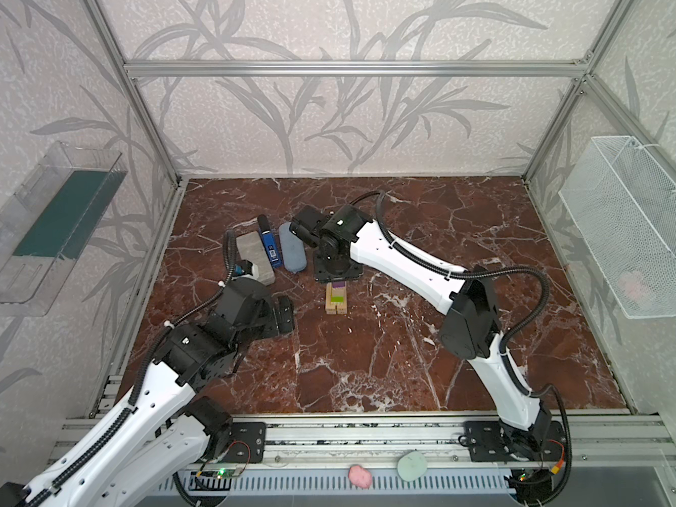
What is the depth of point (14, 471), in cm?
66.5
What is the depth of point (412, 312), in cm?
93.8
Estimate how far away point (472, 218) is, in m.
1.14
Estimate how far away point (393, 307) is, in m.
0.95
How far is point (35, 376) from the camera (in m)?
0.71
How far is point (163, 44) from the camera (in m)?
0.94
